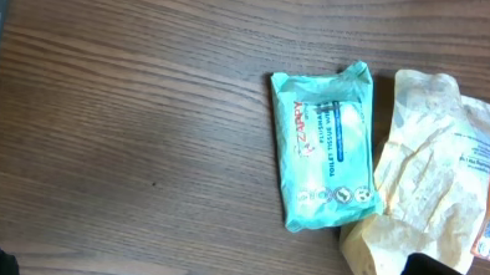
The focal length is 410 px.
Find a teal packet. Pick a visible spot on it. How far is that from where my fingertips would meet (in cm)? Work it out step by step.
Where the fingertips would meet: pixel (201, 271), depth ≈ 9.5 cm
Teal packet: pixel (322, 103), depth ≈ 30.6 cm
Forward = object depth - fingertip depth = 30.6 - 9.5 = 21.1 cm
Right of the fingertips ≈ 9.0 cm
Down from the fingertips ≈ -5.2 cm
Straight-line distance = √(forward² + right² + down²) = √(21.1² + 9.0² + (-5.2)²) = 23.5 cm
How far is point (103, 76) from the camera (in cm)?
31.1
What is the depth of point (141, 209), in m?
0.32
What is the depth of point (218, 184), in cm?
32.9
